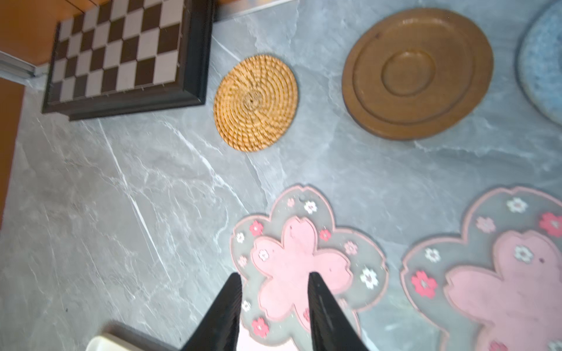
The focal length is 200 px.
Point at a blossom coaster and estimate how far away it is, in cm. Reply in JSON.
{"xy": [483, 280], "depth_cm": 14.5}
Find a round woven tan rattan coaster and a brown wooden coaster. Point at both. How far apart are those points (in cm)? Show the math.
Round woven tan rattan coaster: pixel (256, 98), depth ≈ 22.8 cm
Brown wooden coaster: pixel (418, 68), depth ≈ 17.0 cm
Offset in the image plane ≈ 14.5 cm
Depth offset = 22.8 − 17.0 = 5.8 cm
Distance = √(offset in the image plane² + depth offset²) = √(14.5² + 5.8²) = 15.6 cm
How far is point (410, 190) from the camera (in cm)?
16.9
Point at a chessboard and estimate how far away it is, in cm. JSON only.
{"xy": [129, 57], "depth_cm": 26.7}
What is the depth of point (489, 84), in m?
0.15
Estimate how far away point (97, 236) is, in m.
0.31
